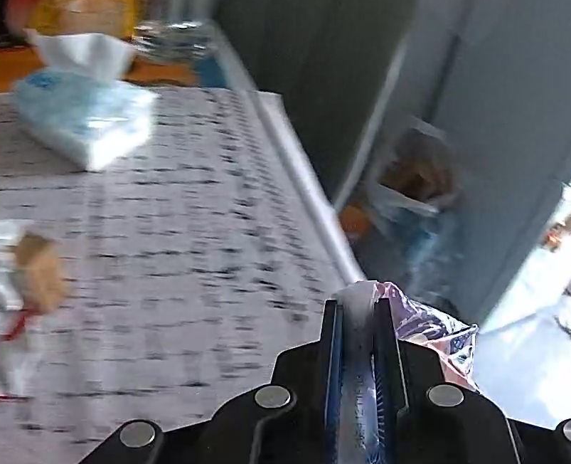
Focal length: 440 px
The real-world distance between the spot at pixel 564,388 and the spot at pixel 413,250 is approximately 70.2 cm.
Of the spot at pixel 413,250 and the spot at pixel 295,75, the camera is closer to the spot at pixel 295,75.
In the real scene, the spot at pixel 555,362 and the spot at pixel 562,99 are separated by 87.1 cm, point to point.
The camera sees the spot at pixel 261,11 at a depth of 89.6 cm.
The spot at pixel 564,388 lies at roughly 111.8 cm from the camera.
